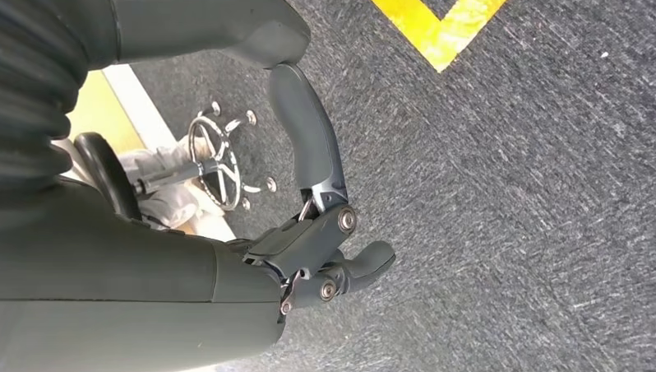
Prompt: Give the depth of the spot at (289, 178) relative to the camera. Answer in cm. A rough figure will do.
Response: 92 cm

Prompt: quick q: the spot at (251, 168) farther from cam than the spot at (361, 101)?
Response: yes

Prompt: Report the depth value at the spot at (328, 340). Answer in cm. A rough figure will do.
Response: 104 cm

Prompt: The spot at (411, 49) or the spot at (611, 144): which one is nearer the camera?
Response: the spot at (611, 144)

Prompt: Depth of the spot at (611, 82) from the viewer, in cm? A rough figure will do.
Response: 41 cm

